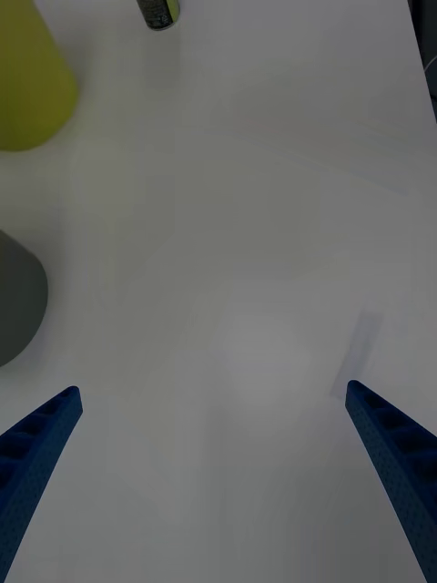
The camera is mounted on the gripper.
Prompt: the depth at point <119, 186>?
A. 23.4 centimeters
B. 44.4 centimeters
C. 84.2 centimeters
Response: B.

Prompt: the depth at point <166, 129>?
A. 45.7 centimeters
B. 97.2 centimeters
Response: A.

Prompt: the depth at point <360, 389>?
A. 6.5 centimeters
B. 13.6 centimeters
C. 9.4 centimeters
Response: B.

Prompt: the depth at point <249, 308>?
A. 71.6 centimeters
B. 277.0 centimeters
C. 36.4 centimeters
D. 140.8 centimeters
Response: C.

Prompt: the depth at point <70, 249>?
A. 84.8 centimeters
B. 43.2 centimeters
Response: B.

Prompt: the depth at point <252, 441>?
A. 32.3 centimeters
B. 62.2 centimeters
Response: A.

